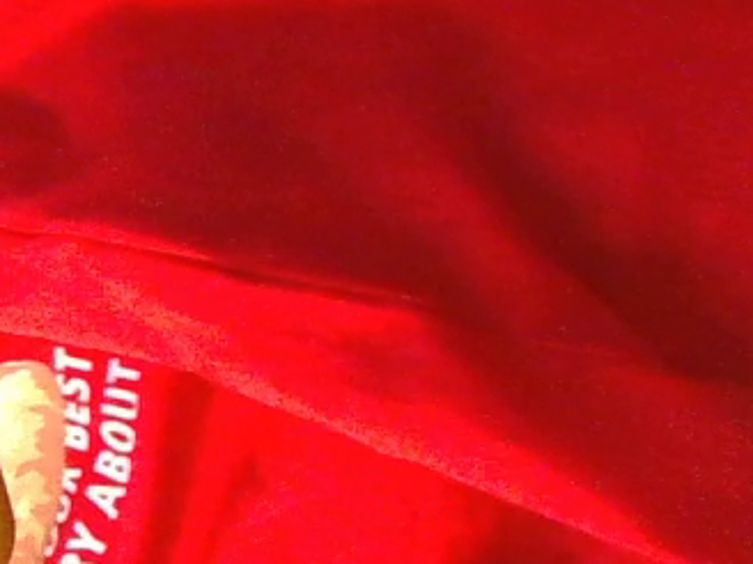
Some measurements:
The forward distance from the fingertips along the tool axis to the red cloth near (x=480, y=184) is seventy millimetres.
To bring the tool in line with the red cloth, nudge it right.
